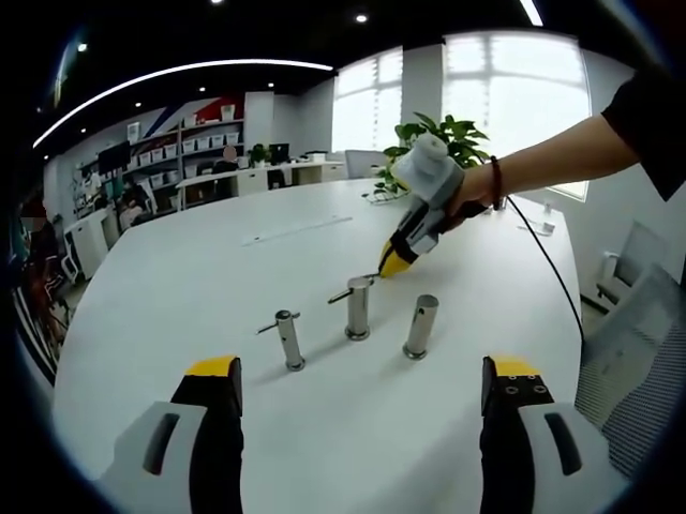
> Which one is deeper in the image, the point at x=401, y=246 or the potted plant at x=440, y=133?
The potted plant at x=440, y=133
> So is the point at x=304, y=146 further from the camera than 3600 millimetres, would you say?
Yes
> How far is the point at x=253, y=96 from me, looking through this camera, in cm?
399 centimetres
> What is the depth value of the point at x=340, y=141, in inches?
158 inches
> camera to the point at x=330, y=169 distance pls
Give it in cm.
330 centimetres
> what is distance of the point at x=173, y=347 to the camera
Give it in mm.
181 millimetres
